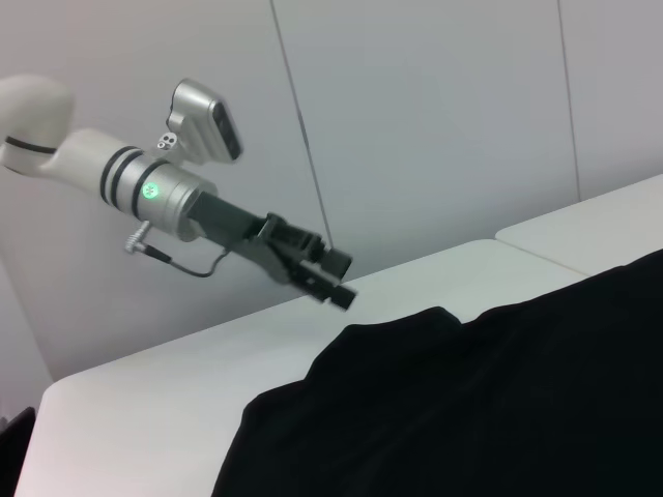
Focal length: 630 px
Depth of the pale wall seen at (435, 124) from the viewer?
34.8 inches
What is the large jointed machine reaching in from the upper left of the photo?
a robot arm
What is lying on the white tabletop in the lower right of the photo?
black cloth
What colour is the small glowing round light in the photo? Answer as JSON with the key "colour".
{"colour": "green"}
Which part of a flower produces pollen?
the anther
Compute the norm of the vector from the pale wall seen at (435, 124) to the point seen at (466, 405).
19.4 inches
